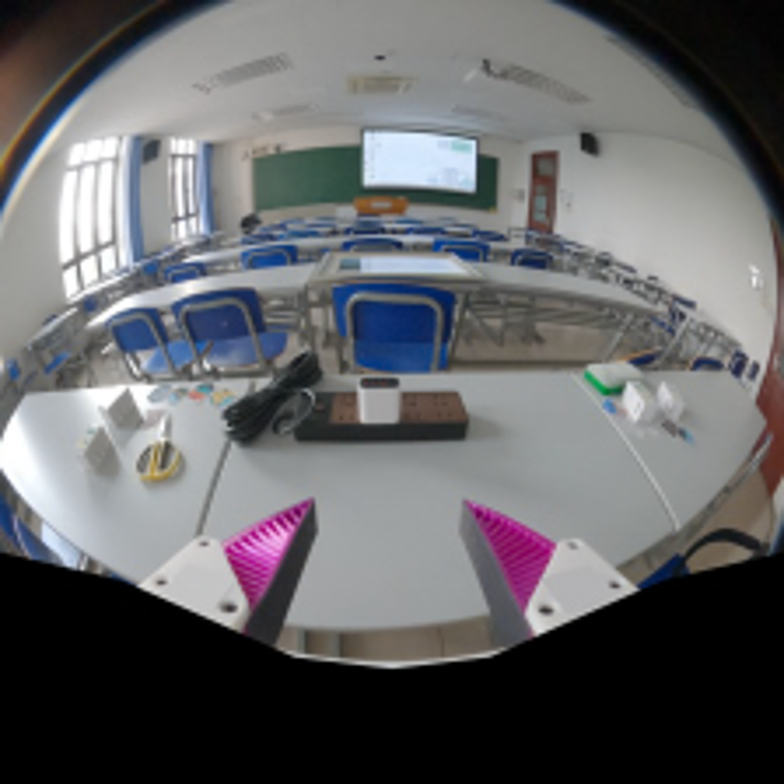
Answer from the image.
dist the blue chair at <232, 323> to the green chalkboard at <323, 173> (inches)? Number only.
238.4
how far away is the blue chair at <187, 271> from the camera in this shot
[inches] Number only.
60.3
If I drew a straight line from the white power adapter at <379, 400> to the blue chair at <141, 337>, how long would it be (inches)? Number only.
47.3
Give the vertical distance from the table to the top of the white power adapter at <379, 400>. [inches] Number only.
3.2
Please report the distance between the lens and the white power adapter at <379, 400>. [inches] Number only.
14.2
